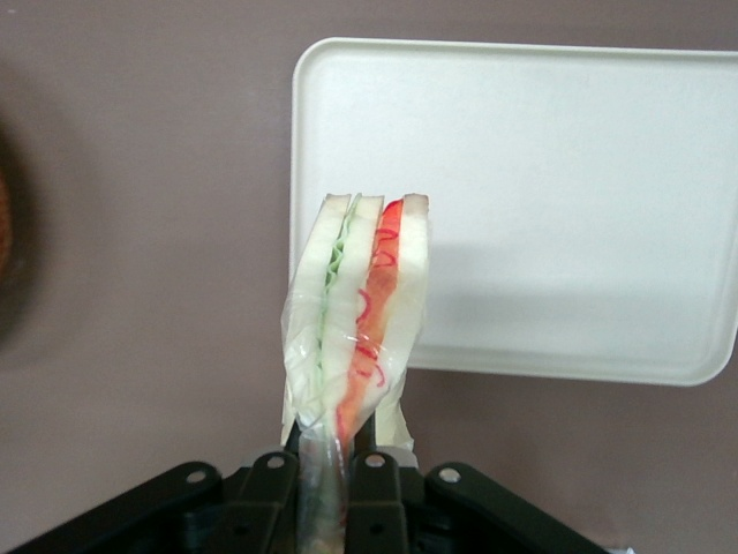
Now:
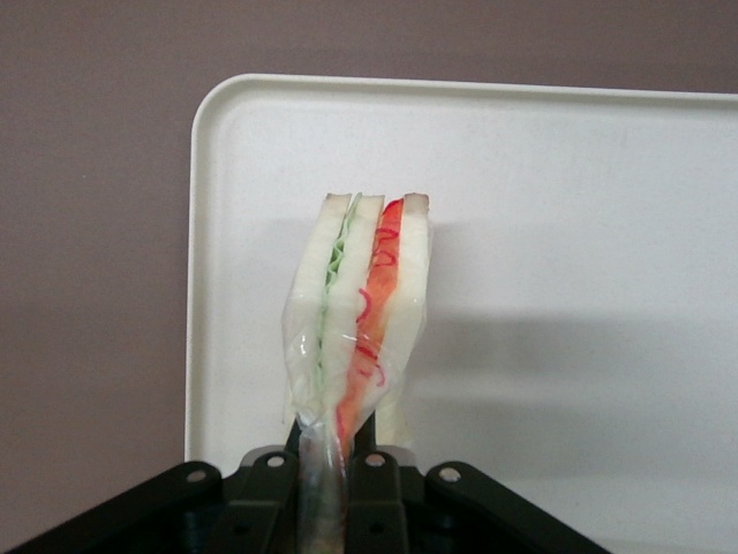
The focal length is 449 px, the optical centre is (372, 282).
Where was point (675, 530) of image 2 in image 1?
[615, 344]
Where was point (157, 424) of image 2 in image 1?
[268, 288]
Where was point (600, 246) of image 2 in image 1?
[570, 154]
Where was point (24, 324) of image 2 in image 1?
[172, 222]
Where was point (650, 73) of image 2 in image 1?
[606, 32]
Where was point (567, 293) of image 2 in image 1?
[548, 187]
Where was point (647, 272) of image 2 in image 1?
[601, 172]
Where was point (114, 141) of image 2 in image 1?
[233, 88]
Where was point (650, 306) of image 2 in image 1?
[603, 195]
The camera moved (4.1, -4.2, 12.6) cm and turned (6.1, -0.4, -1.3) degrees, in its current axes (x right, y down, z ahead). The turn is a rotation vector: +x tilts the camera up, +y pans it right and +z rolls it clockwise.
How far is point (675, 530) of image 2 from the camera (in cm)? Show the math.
Same point in image 1: (615, 344)
Lens distortion: small
Corrected for the turn = (615, 344) rotated by (-6.1, 0.4, 1.3) degrees = (622, 400)
Shift in y = 400 - 530 = -130 px
Pixels from centre = 400 - 282 = 118 px
Depth = (focal length * move down - pixels from centre * move ahead) / shift = (449 * (-4.2) - 118 * 12.6) / (-130) = (-1885.8 - 1486.8) / (-130) = -3372.6 / (-130) = 25.9 cm
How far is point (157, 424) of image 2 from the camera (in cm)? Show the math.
Same point in image 1: (268, 288)
Lens distortion: small
Corrected for the turn = (268, 288) rotated by (-6.1, 0.4, 1.3) degrees = (270, 334)
Shift in x = 270 - 157 = 113 px
Pixels from centre = 270 - 372 = -102 px
Depth = (focal length * move right - pixels from centre * move ahead) / shift = (449 * 4.1 - (-102) * 12.6) / 113 = (1840.9 - (-1285.2)) / 113 = 3126.1 / 113 = 27.7 cm
